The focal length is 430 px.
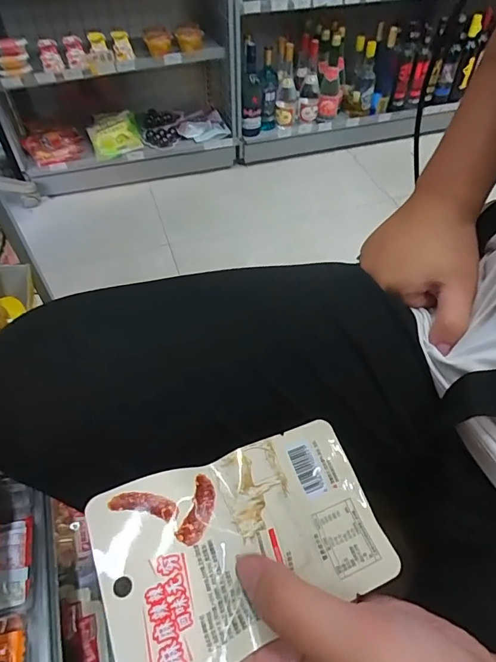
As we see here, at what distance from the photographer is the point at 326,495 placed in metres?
0.240

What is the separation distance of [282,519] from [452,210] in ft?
0.871

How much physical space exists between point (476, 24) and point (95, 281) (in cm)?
168.6

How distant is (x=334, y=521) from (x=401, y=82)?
1829 mm

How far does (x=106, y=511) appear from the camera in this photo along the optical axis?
20.3 cm

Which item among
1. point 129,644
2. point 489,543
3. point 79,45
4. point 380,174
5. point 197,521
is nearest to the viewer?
point 129,644

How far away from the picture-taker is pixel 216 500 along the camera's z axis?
0.219 metres

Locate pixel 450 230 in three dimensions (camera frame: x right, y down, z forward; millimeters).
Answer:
(156, -78, 332)

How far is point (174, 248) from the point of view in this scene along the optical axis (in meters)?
1.456

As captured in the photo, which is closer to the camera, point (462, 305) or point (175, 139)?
point (462, 305)

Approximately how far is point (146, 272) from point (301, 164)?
74.0cm

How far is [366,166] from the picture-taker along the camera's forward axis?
1.732 metres

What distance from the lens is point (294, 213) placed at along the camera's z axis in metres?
1.722

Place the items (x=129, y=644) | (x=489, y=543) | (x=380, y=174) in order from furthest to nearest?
(x=380, y=174) > (x=489, y=543) > (x=129, y=644)

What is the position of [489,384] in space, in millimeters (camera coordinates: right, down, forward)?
(152, 34, 271)

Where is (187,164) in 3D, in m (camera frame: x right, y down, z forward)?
(-0.224, -0.615, 1.592)

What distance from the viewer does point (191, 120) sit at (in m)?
1.599

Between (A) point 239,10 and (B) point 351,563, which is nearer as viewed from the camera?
(B) point 351,563

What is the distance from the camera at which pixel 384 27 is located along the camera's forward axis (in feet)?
5.052

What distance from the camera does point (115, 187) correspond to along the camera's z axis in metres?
1.515

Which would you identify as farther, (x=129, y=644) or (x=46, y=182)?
(x=46, y=182)

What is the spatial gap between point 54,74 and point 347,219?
3.707ft

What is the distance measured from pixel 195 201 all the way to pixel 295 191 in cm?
40.5
